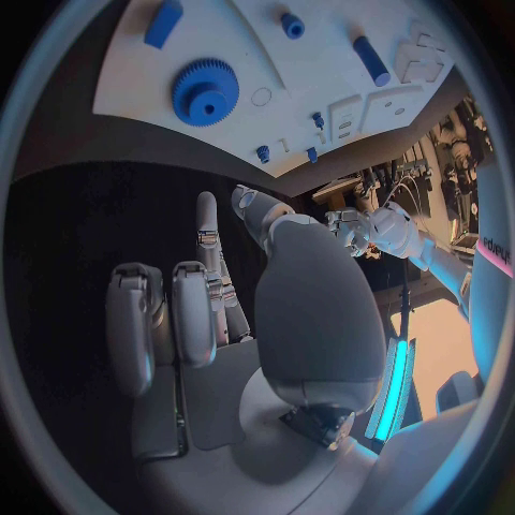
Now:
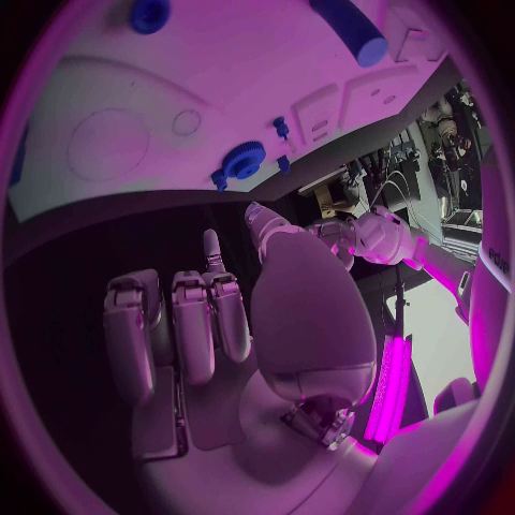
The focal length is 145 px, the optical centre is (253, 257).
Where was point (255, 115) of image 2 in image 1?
[303, 107]
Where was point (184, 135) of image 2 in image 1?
[255, 105]
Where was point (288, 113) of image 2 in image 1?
[324, 110]
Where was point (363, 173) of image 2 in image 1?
[376, 184]
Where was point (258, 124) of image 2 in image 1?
[303, 114]
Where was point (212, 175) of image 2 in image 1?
[259, 149]
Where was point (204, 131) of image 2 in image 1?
[269, 108]
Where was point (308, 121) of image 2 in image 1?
[337, 120]
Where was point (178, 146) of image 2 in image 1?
[248, 113]
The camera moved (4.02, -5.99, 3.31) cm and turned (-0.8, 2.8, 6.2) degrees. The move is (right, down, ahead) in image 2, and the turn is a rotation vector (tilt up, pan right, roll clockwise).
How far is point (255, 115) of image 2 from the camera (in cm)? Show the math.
In image 1: (303, 107)
Lens distortion: too large to triangulate
Depth ≈ 11.5 cm
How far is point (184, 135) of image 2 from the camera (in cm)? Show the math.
In image 1: (255, 105)
Lens distortion: too large to triangulate
Depth ≈ 9.9 cm
